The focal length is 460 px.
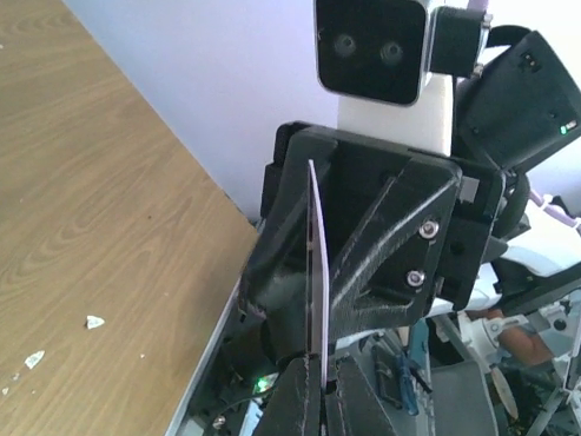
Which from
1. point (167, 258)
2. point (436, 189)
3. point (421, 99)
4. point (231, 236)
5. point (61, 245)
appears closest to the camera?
point (436, 189)

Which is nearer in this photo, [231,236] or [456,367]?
[231,236]

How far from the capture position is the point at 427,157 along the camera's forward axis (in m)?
0.172

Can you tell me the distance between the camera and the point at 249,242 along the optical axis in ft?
2.426

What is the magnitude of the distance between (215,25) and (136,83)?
0.160 meters

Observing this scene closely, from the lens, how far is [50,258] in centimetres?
44.7

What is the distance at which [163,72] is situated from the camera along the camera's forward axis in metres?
0.713

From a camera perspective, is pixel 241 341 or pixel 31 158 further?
pixel 241 341

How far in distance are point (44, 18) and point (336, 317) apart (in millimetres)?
635

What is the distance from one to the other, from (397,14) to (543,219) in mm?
312

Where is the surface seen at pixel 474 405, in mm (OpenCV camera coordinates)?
(403, 412, 982)

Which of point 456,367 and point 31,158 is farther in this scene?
point 456,367

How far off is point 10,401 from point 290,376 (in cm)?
36.8

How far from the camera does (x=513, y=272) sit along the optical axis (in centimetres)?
48.9

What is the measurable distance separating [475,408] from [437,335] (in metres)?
0.392

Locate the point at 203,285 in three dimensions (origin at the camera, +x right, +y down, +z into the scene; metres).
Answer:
(-0.111, 0.087, 0.601)

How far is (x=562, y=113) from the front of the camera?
217 millimetres

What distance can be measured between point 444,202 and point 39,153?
46.2 cm

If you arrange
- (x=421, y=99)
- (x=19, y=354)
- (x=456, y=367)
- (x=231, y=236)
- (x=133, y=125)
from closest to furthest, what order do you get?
(x=421, y=99)
(x=19, y=354)
(x=133, y=125)
(x=231, y=236)
(x=456, y=367)

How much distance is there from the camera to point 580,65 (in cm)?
60.7

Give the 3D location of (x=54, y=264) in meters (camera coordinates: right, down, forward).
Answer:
(-0.220, 0.044, 0.447)

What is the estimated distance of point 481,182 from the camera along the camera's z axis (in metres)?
0.181

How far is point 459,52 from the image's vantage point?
0.157m
